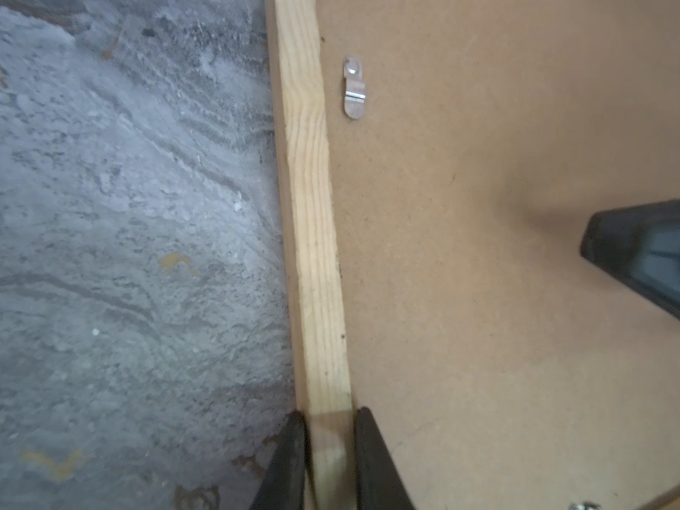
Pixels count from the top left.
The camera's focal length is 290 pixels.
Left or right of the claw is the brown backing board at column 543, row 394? I'd say right.
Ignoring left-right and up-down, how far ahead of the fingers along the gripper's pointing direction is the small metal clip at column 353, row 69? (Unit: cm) Around 6.7 cm forward.
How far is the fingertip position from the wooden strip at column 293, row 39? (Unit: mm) Close to 118 mm.
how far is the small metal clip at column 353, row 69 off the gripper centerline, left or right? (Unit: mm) 10 mm right, roughly.
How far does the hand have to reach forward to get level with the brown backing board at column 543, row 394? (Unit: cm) 2.4 cm.
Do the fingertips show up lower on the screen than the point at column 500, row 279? Yes.
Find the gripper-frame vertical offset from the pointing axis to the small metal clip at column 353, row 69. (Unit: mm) Go 100 mm up.
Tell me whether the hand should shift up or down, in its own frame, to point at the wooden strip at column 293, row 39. It's up.
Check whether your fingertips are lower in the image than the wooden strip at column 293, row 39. Yes.
